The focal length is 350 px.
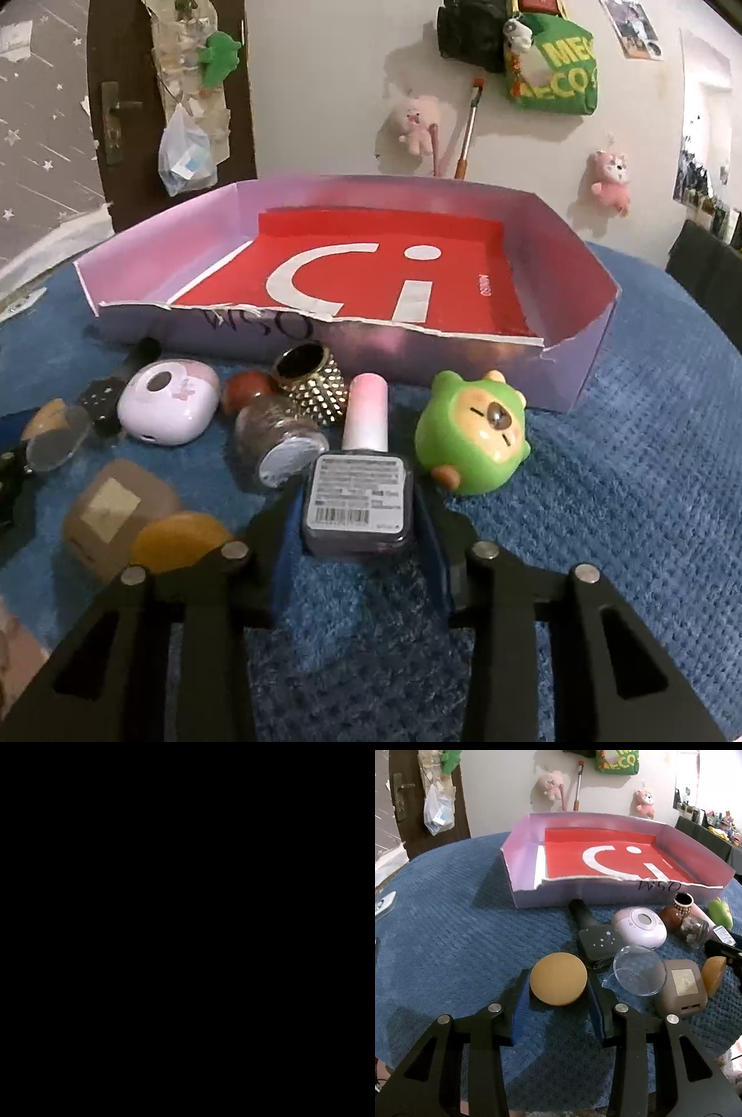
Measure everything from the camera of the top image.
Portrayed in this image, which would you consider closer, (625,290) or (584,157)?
(625,290)

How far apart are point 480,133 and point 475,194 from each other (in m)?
1.052

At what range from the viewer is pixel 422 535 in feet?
0.297

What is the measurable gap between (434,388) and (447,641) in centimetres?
8.7

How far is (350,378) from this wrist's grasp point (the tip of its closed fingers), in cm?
6.2

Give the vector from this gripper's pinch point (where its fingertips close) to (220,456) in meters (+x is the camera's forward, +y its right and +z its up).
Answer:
(0.010, -0.060, 0.010)

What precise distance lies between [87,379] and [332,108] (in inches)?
53.66

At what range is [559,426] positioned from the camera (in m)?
0.147

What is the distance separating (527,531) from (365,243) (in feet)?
0.944

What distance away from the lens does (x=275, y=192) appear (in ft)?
1.081

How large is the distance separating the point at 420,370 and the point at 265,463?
3.07 inches

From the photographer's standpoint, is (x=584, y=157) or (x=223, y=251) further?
(x=584, y=157)

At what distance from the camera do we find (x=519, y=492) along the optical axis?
0.122 meters

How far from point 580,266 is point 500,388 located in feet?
0.311

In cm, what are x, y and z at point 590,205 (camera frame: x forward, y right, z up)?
(105.2, 84.8, 65.6)

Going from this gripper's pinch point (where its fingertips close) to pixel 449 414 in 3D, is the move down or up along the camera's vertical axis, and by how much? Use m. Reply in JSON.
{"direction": "up", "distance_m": 0.032}

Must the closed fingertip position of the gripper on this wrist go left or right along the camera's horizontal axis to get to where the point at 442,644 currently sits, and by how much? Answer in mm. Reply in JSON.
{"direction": "right", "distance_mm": 26}

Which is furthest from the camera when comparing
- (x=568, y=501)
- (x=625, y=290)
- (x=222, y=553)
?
(x=625, y=290)

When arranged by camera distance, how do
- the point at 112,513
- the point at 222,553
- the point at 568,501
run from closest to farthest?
the point at 222,553, the point at 112,513, the point at 568,501

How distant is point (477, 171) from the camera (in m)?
1.109

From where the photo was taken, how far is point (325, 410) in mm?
138

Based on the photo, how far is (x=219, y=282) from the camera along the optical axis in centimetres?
27.2

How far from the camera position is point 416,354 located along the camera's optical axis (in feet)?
0.485

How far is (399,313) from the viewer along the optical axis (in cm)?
21.9

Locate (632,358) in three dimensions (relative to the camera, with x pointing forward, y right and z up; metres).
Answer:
(0.191, 0.178, 0.012)

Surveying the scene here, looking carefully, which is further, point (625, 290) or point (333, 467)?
point (625, 290)

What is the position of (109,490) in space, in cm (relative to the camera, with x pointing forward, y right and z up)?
(10.1, -10.0, -4.4)
